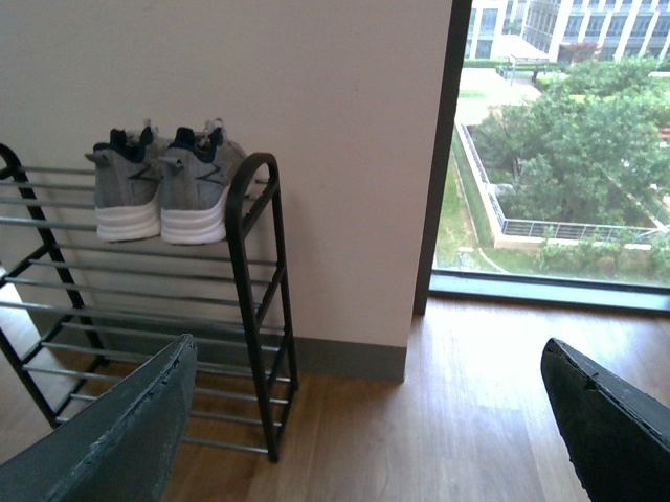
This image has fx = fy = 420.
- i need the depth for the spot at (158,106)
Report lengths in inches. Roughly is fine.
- 22 in.
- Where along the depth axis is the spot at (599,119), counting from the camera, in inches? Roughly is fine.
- 36 in.
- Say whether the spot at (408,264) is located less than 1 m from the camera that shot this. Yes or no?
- Yes.
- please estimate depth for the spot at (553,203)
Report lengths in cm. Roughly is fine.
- 105 cm.
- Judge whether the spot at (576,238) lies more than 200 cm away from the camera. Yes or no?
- No.
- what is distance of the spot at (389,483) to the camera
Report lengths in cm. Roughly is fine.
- 77 cm.
